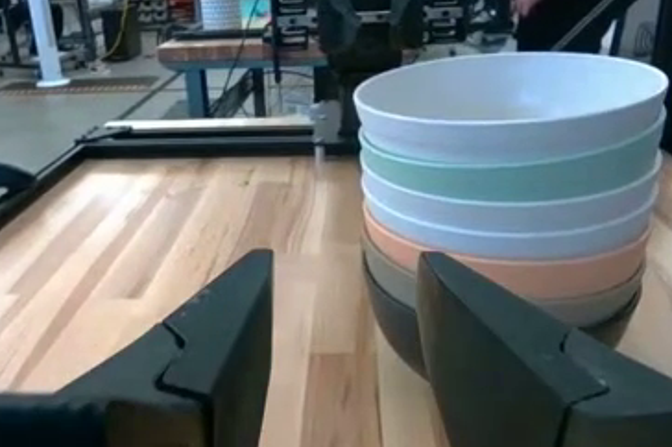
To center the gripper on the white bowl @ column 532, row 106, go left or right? The answer is right.
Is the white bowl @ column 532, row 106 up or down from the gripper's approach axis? The gripper should go down.
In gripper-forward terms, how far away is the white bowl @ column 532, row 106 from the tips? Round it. Something like 26 centimetres.
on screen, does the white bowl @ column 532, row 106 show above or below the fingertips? The white bowl @ column 532, row 106 appears above the fingertips in the shot.
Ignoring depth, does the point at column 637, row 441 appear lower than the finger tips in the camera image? Yes.
